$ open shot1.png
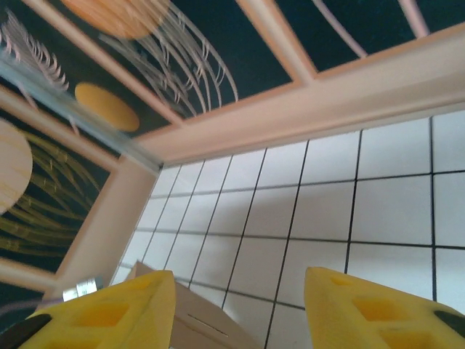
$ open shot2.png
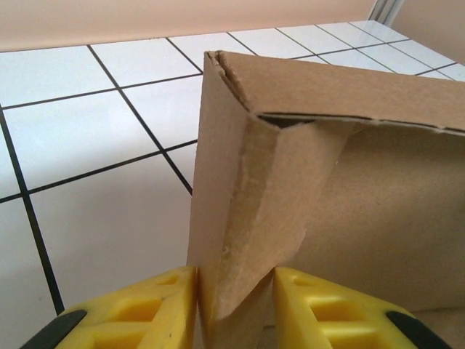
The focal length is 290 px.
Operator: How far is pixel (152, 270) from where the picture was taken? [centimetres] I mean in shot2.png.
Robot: It's roughly 17.0cm from the lens.
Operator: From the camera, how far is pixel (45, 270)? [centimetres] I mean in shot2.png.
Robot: About 15.9cm.
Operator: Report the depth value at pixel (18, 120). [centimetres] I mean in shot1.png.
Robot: That's 69.6cm.
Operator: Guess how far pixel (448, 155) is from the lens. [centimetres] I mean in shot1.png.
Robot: About 37.6cm from the camera.
